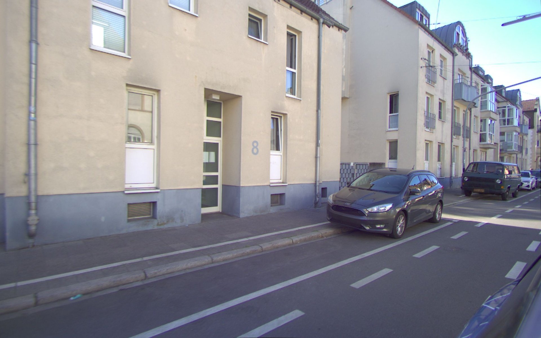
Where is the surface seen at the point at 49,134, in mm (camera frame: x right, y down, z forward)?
(-3916, -547, 5030)

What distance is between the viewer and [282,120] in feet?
29.8

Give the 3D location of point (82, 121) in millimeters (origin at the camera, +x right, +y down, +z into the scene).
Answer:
(-3524, -821, 5364)

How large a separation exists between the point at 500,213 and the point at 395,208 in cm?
601

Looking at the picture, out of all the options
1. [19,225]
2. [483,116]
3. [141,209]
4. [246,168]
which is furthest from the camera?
[483,116]

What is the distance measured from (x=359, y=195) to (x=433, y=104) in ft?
46.0

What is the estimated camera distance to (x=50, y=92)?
5.00 m

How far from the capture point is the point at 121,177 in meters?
5.80

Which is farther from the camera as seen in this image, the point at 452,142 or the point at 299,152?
the point at 452,142

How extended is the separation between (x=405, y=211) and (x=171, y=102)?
581cm

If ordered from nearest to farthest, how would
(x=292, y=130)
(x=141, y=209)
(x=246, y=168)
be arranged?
(x=141, y=209)
(x=246, y=168)
(x=292, y=130)

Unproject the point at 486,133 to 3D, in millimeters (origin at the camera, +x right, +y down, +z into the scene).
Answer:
(18987, -2702, 24218)

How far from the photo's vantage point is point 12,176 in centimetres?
471

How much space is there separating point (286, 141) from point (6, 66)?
662cm

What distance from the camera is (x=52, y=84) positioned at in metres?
5.02

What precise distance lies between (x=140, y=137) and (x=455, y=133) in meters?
20.8

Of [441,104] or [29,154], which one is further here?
[441,104]

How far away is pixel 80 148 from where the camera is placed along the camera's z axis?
534cm

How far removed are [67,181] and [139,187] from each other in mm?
1339

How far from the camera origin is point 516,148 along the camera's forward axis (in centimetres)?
3168

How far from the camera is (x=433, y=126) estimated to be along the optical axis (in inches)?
673

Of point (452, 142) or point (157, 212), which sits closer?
point (157, 212)

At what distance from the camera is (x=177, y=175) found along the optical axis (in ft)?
21.6
